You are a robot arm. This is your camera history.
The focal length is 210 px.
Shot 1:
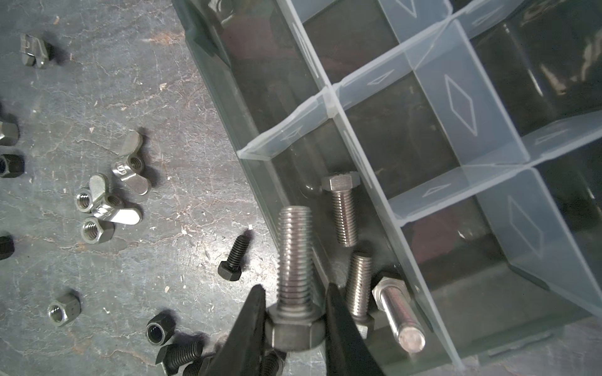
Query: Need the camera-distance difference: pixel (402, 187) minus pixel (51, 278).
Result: -6.6 cm
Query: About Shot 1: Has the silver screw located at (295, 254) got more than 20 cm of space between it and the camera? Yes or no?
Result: No
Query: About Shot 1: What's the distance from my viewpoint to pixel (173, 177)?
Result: 19.3 cm
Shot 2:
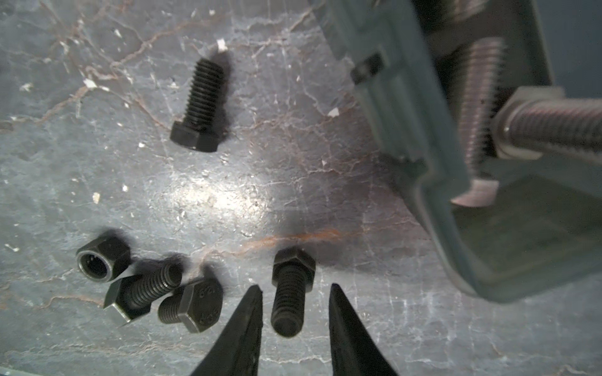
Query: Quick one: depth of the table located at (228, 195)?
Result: 10.6 cm
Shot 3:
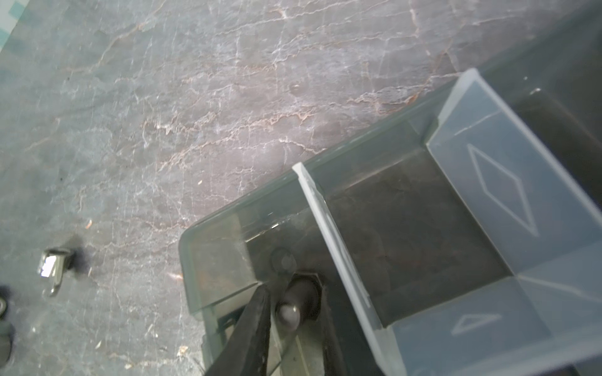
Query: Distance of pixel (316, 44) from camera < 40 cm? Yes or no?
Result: Yes
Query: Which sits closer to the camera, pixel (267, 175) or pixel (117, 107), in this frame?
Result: Pixel (267, 175)
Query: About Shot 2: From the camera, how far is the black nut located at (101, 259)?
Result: 11.0 cm
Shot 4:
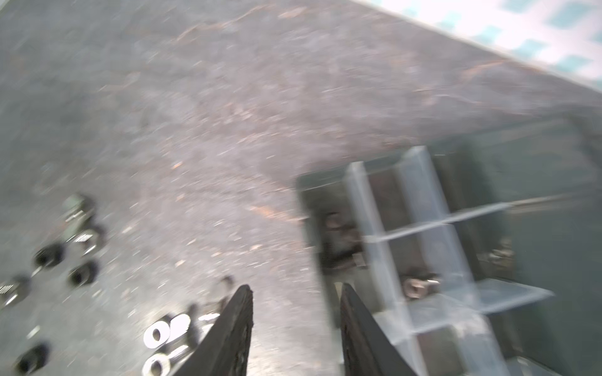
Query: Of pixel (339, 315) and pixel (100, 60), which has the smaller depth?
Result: Pixel (339, 315)
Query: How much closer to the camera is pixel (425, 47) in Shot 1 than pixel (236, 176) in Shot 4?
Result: 15.1 cm
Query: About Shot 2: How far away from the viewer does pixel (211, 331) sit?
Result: 13.6 cm
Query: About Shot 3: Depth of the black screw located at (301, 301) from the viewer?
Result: 8.8 cm
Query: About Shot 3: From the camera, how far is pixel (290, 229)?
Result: 13.2 cm
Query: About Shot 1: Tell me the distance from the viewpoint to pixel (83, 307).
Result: 21.5 cm
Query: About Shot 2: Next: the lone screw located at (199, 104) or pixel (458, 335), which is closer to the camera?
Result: The lone screw located at (199, 104)
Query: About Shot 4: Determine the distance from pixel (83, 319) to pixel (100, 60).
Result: 32.2 cm
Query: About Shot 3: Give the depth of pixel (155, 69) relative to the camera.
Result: 21.5 cm
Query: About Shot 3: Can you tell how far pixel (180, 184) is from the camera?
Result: 17.0 cm
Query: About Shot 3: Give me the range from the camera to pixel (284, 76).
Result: 16.5 cm
